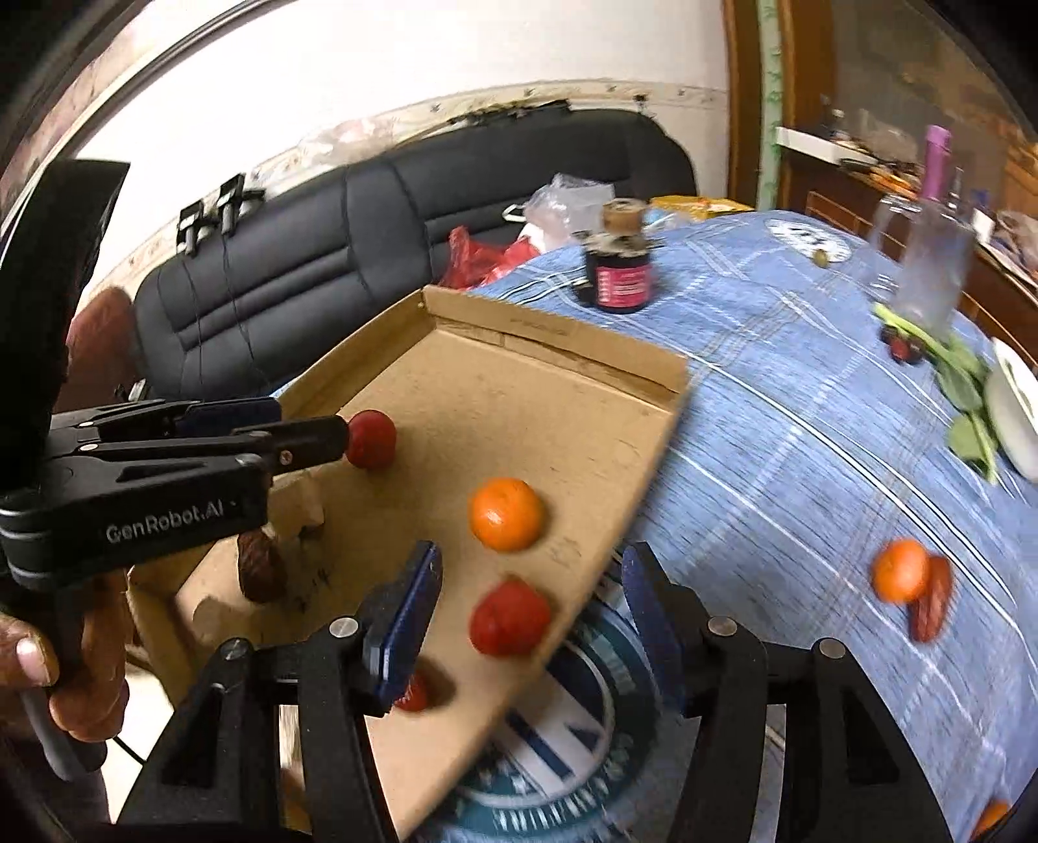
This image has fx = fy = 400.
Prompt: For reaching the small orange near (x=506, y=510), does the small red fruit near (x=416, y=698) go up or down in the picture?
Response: Up.

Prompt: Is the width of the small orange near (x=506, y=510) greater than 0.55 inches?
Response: Yes.

